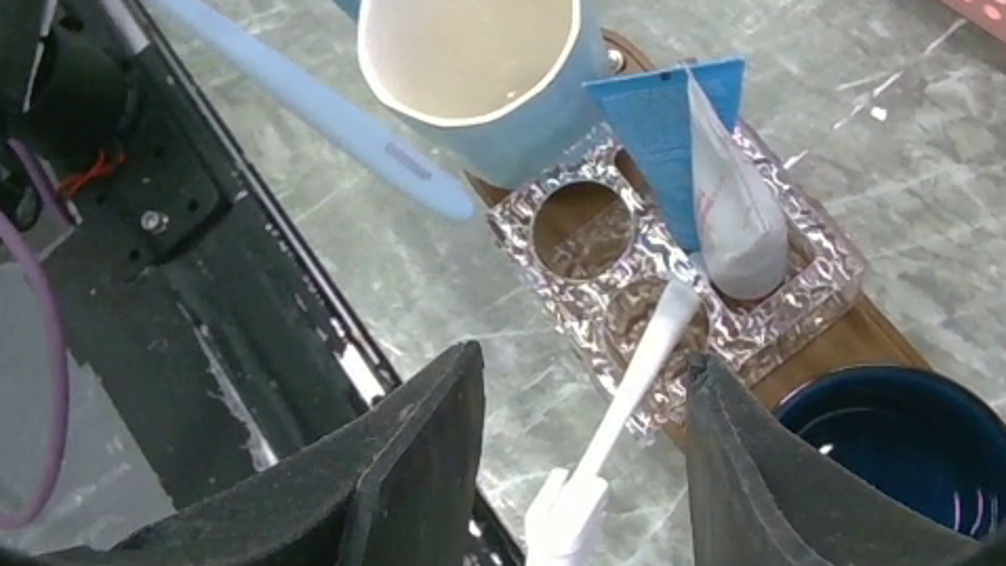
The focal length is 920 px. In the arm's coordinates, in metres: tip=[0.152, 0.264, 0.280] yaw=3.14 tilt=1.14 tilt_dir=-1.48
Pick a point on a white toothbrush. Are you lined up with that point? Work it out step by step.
White toothbrush: at (634, 383)
Going straight down, the gripper lands at: (731, 448)
Gap right in the picture: about -0.020 m
Gap up in the picture: about 0.015 m
Picture right, in the arm's axes = (cos(yaw), sin(yaw)) = (cos(3.14), sin(3.14)) = (-1.000, 0.002)
Picture up, in the arm's axes = (-sin(yaw), cos(yaw)) = (-0.002, -1.000)
Move = gap right * picture right + gap up * picture up = -0.020 * (-1.000, 0.002) + 0.015 * (-0.002, -1.000) = (0.020, -0.015) m
New position = tip + move = (0.152, 0.264) + (0.020, -0.015) = (0.172, 0.249) m
Length of the move = sqrt(0.020^2 + (-0.015)^2) = 0.025 m
Lined up (within 0.02 m)? 0.025 >= 0.02, so no
